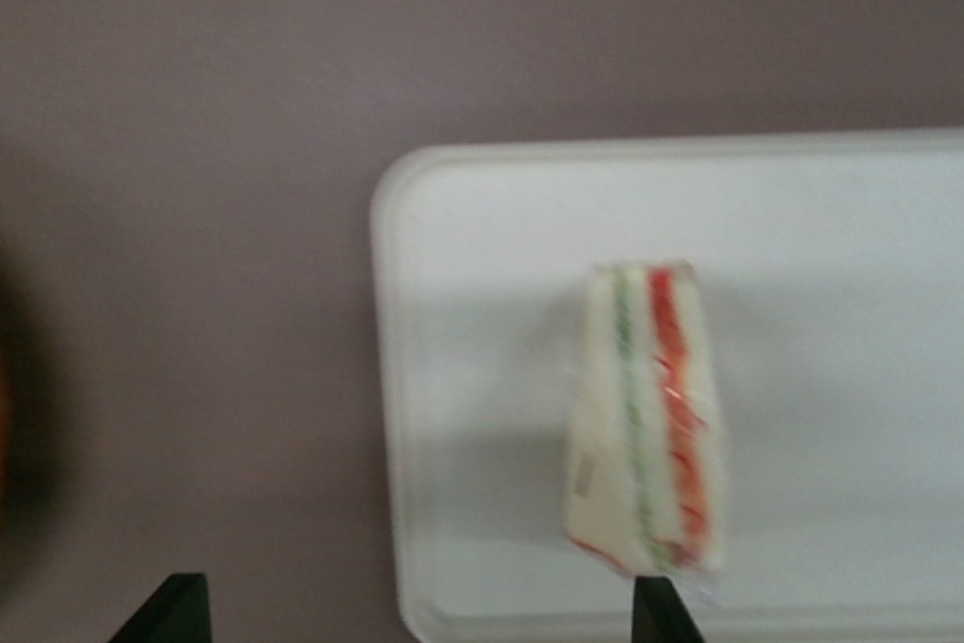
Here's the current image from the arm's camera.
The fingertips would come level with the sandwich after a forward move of 13.2 cm.
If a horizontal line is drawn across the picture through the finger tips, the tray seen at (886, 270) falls above it.
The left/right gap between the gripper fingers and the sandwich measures 8.2 cm to the right.
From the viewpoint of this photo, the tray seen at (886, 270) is 35.1 cm away.
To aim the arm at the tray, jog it 21.2 cm to the right and 6.1 cm up.
